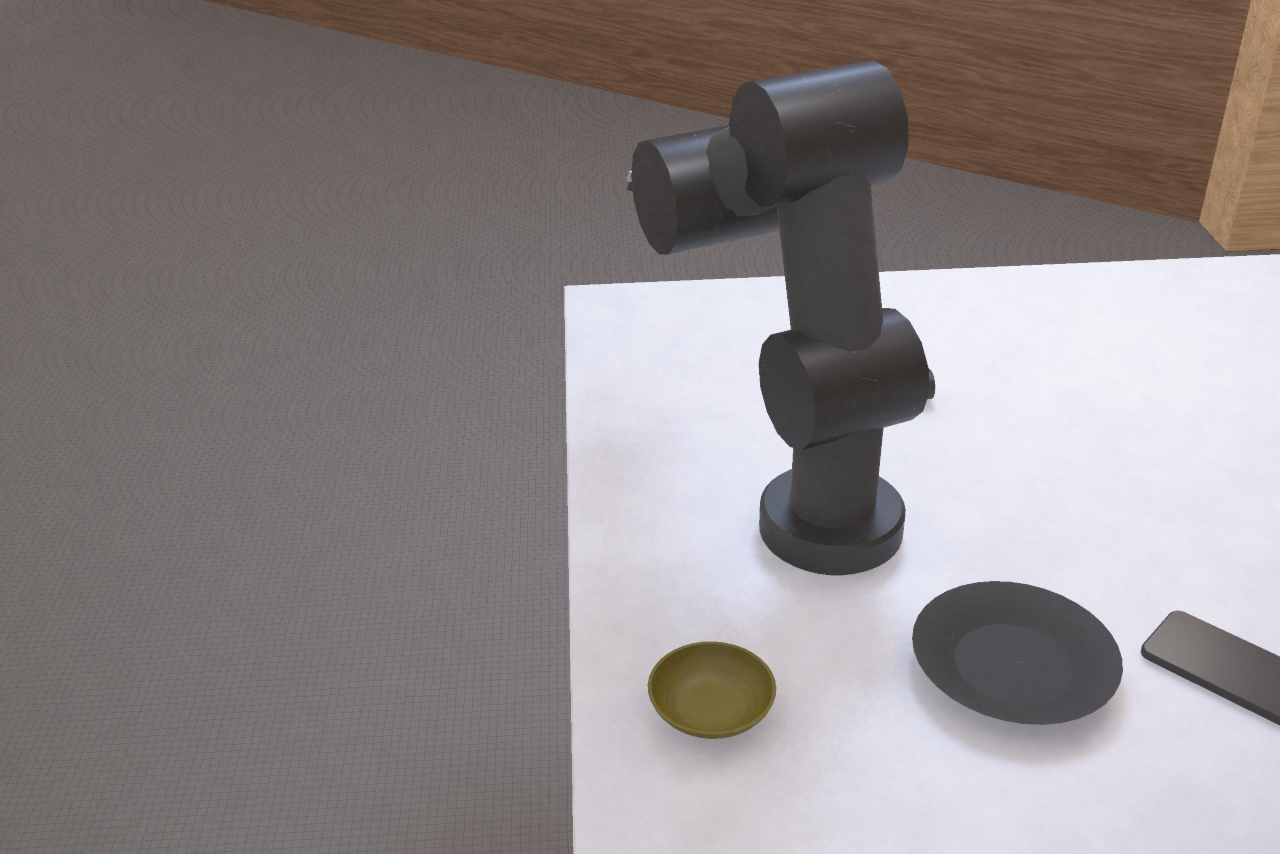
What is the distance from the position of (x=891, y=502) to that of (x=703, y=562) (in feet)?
0.61

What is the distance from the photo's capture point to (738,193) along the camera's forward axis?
1.15 m

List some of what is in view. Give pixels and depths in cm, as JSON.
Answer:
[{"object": "bowl", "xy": [711, 689], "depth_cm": 110.4}]

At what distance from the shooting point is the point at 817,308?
1127 millimetres

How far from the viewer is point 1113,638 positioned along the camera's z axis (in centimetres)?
112.0

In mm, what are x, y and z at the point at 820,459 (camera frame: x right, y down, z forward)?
(161, 29, 1188)

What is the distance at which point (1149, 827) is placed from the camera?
985mm

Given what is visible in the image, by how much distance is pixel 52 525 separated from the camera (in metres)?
2.38

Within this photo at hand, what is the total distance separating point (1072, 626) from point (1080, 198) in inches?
98.91

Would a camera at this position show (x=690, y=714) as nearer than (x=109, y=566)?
Yes

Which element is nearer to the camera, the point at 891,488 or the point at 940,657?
the point at 940,657

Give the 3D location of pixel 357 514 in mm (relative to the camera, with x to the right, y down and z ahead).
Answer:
(-506, 157, 2390)

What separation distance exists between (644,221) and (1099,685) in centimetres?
56.2

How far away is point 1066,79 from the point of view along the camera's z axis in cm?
330.0

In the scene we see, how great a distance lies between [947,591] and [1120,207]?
2490 mm

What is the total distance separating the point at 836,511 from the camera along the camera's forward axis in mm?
1215

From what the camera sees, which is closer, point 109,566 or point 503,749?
point 503,749

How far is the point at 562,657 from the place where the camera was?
207.9 centimetres
